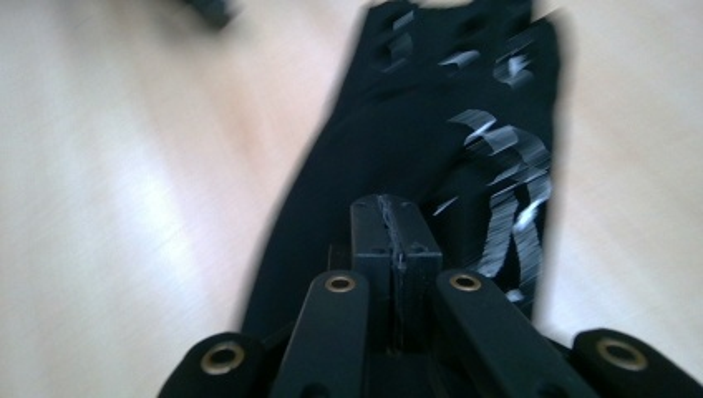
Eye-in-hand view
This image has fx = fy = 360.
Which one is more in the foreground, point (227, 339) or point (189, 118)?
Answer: point (227, 339)
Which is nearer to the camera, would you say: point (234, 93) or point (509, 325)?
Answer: point (509, 325)
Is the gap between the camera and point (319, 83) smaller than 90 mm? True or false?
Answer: false
